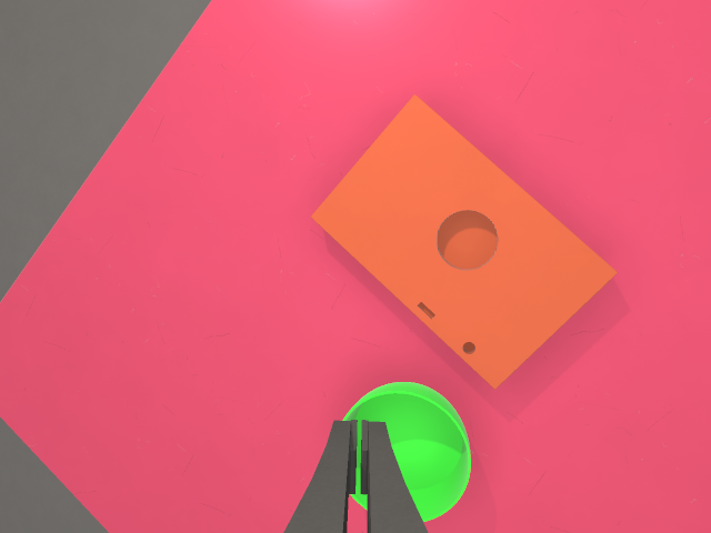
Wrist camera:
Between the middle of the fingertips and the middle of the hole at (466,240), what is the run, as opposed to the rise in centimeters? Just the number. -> 4.4
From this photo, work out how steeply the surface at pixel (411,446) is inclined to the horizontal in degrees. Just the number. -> 0
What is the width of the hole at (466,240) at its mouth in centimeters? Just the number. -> 4.6
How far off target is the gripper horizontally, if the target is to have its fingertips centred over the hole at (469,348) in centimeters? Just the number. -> 5.2
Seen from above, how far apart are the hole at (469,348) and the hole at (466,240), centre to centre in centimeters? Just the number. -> 8.4
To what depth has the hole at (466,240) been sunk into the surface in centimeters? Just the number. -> 1.3
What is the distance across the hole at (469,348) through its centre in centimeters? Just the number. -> 1.0
